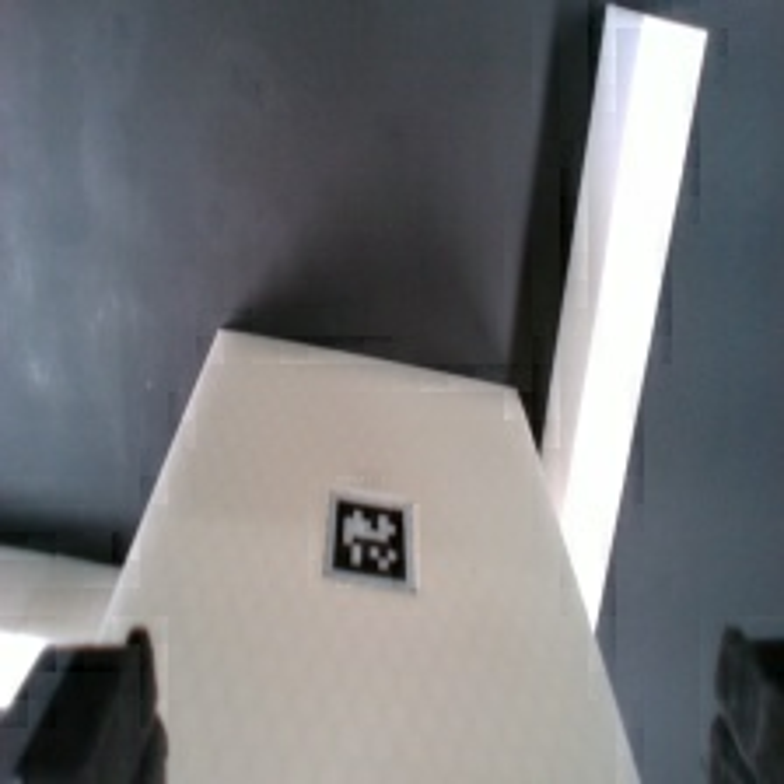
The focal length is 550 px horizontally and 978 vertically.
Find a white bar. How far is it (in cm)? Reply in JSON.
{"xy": [649, 68], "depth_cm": 17.2}
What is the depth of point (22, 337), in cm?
21.4
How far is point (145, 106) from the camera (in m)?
0.20
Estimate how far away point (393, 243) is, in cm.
21.2
